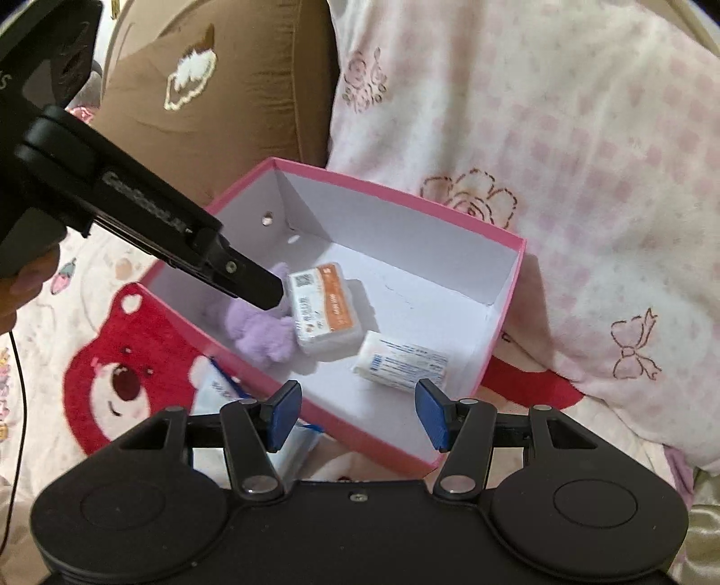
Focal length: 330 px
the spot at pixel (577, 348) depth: 10.5 inches
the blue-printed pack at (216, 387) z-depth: 10.6 inches
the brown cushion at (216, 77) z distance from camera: 12.7 inches
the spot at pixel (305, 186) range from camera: 13.9 inches
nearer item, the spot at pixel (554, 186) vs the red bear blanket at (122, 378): the spot at pixel (554, 186)
